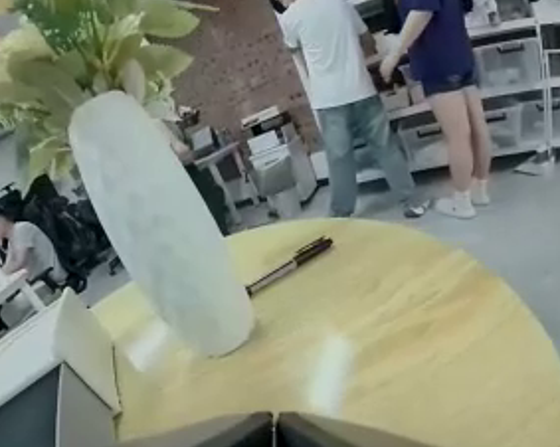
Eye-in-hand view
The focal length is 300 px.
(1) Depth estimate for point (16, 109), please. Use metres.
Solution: ~0.164m
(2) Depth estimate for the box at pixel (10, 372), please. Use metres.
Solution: ~0.173m
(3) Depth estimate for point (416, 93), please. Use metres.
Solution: ~1.996m
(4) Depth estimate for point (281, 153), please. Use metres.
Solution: ~2.660m
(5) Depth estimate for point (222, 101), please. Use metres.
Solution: ~3.263m
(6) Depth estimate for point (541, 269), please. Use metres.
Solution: ~1.032m
